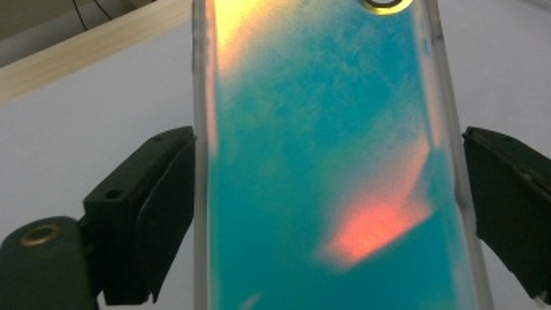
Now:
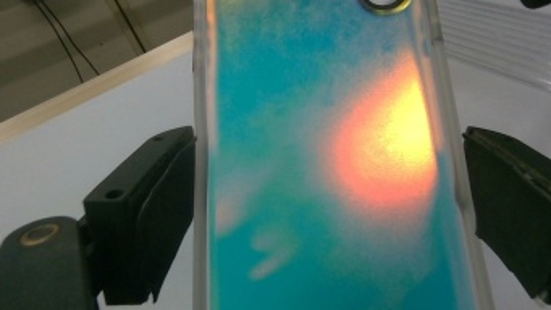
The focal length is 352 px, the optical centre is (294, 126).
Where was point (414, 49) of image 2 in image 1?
moved
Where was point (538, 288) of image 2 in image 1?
on the gripper
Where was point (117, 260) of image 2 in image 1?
on the gripper
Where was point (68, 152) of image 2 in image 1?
[155, 90]
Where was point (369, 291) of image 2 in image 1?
moved
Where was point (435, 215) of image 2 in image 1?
moved
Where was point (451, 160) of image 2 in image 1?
moved
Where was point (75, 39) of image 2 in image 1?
out of view
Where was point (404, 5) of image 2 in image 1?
moved
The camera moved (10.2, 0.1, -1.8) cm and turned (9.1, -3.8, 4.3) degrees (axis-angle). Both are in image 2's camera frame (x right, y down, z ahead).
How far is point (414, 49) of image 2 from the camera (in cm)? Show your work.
In image 1: it moved, so can't triangulate
Depth by eye: about 9.3 cm
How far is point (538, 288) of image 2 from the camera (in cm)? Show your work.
In image 1: it moves with the camera, so can't triangulate
Depth by eye: about 6.9 cm
